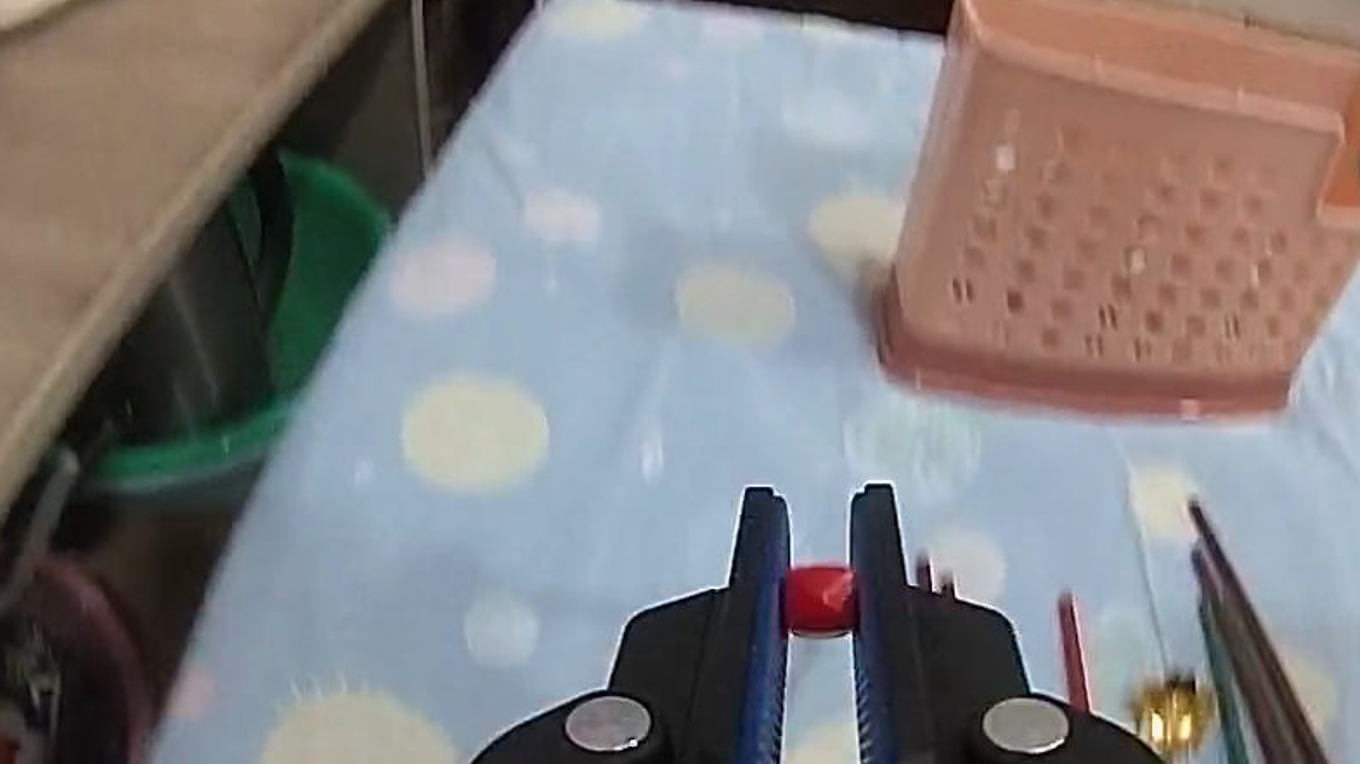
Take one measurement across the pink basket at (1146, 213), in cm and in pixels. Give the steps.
Real size ~ 16.1 cm
Opposite edges: (1101, 412), (1180, 11)
Size in the image = sqrt((1180 - 1101)**2 + (412 - 11)**2) = 409 px
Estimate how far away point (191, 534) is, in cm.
54.2
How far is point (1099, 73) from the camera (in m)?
0.33
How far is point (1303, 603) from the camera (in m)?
0.35
